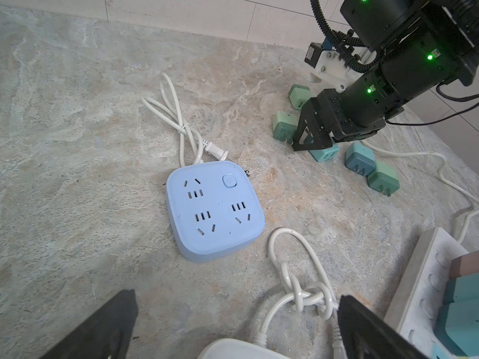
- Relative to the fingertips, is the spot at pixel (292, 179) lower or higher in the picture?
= higher
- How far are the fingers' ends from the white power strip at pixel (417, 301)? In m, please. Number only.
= 0.262
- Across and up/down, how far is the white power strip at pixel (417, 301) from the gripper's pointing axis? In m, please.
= right by 0.202; down by 0.137
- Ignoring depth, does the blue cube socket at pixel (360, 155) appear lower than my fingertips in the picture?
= no
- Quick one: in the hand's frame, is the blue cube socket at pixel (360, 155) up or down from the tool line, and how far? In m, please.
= down by 0.052
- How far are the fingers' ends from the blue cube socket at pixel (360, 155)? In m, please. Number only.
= 0.361
